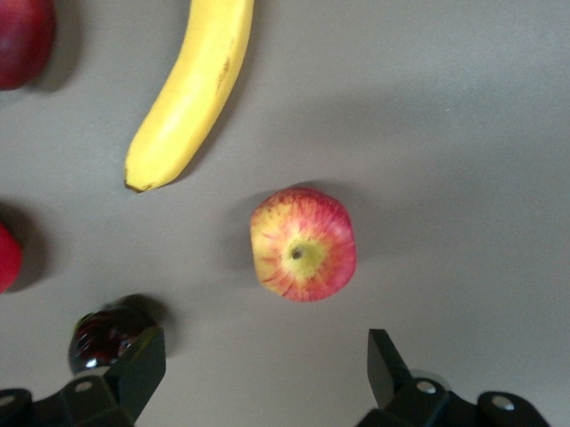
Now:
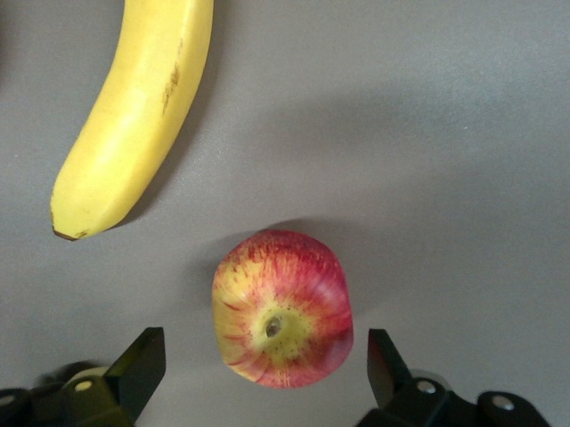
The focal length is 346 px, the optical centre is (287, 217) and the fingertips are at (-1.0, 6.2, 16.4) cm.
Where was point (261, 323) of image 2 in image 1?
[289, 249]
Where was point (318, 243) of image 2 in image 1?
[330, 195]
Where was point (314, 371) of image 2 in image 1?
[327, 286]
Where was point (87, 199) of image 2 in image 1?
[155, 158]
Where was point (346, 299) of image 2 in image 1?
[350, 233]
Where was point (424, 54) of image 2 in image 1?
[416, 50]
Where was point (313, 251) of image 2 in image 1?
[328, 199]
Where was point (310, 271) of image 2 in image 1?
[325, 212]
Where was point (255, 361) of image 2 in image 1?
[283, 278]
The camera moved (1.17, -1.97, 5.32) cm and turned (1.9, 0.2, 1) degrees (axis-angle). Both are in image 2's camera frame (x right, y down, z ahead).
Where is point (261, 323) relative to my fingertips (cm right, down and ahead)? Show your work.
Same point in image 1: (289, 249)
Lens distortion: small
Corrected for the turn = (289, 249) rotated by (-1.9, -0.2, -1) degrees = (288, 261)
Shift in y = 261 − 323 = -62 px
Pixels from centre = 261 − 217 = 44 px
Depth = (focal length × move down − pixels from centre × move ahead) / shift = (346 × (-1.97) − 44 × 5.32) / (-62) = (-681.62 − 234.08) / (-62) = -915.7 / (-62) = 14.8 cm
Right of the camera = (x − centre x) × depth / focal length = (261 − 287) × 14.8 / 346 = -1.1 cm
Down from the camera = (y − centre y) × depth / focal length = (323 − 217) × 14.8 / 346 = 4.5 cm
From the fingertips = (right, down, depth) − fingertips = (-1.1, 4.5, 14.8) − (-1.0, 6.2, 16.4) = (-0.1, -1.7, -1.6) cm
Between the fingers? no
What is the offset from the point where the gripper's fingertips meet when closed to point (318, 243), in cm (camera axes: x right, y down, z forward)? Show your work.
Same point in image 1: (330, 195)
Lens distortion: small
Corrected for the turn = (330, 195) rotated by (-1.9, -0.2, -1) degrees = (328, 206)
Shift in y = 206 − 243 = -37 px
Pixels from centre = 206 − 217 = -11 px
Depth = (focal length × move down − pixels from centre × move ahead) / shift = (346 × (-1.97) − (-11) × 5.32) / (-37) = (-681.62 − (-58.52)) / (-37) = -623.1 / (-37) = 16.8 cm
Right of the camera = (x − centre x) × depth / focal length = (318 − 287) × 16.8 / 346 = 1.5 cm
Down from the camera = (y − centre y) × depth / focal length = (243 − 217) × 16.8 / 346 = 1.3 cm
From the fingertips = (right, down, depth) − fingertips = (1.5, 1.3, 16.8) − (-1.0, 6.2, 16.4) = (2.5, -4.9, 0.4) cm
Between the fingers? no
